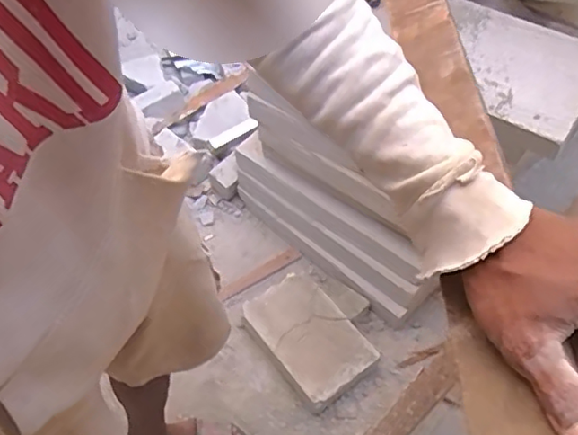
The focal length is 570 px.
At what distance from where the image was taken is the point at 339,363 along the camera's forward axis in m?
1.332

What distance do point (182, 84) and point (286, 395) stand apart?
113.4 centimetres

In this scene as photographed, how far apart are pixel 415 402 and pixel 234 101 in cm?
110.5

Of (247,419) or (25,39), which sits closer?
(25,39)

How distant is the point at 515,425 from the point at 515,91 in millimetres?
816

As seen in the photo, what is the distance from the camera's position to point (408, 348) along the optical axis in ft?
4.772

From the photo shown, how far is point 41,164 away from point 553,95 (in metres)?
0.915

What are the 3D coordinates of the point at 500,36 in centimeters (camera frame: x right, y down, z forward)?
(38.7, -33.1, 105.0)

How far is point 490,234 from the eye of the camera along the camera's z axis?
350 millimetres

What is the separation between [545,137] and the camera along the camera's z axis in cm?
96.1

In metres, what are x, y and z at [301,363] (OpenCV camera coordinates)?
(0.028, 0.341, 1.341)

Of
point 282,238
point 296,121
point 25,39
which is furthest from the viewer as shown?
point 282,238

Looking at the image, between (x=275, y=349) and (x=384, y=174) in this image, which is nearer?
(x=384, y=174)

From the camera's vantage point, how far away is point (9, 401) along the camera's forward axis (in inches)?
16.69

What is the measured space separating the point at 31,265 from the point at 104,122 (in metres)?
0.105

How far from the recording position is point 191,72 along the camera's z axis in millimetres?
2008

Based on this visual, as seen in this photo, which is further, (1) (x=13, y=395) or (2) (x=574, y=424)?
(1) (x=13, y=395)

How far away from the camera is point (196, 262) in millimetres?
796

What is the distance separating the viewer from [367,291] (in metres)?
1.471

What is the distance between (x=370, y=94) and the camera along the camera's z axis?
1.249ft

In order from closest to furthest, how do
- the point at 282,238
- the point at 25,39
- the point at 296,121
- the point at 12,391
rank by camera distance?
the point at 25,39 < the point at 12,391 < the point at 296,121 < the point at 282,238

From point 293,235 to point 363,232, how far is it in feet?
0.880

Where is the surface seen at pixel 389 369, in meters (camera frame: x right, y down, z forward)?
(0.248, 0.374, 1.413)
